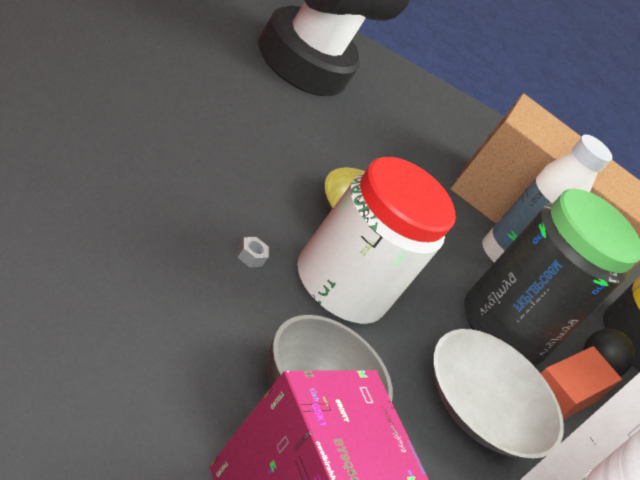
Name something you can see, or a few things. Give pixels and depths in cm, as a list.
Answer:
- bowl (497, 395): 76.2 cm
- block (580, 380): 78.6 cm

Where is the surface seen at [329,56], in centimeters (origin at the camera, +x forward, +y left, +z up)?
(92.8, -0.8, 16.3)

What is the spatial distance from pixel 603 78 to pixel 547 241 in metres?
3.268

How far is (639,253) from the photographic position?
0.756m

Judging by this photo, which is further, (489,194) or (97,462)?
(489,194)

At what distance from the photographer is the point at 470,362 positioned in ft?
2.515

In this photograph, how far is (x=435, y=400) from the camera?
0.729m

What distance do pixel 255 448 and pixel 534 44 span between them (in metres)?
3.368

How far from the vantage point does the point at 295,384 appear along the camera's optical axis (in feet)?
1.745

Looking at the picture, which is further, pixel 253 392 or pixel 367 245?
pixel 367 245

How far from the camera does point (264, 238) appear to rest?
29.84 inches

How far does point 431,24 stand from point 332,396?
2961 mm

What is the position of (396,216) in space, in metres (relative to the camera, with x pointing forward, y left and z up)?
(0.678, -0.050, 0.015)

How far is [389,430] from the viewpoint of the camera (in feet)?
1.784

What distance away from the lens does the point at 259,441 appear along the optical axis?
1.801 feet

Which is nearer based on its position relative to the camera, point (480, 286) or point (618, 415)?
point (618, 415)

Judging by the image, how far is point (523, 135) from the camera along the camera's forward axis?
897 mm

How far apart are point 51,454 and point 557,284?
0.383 meters
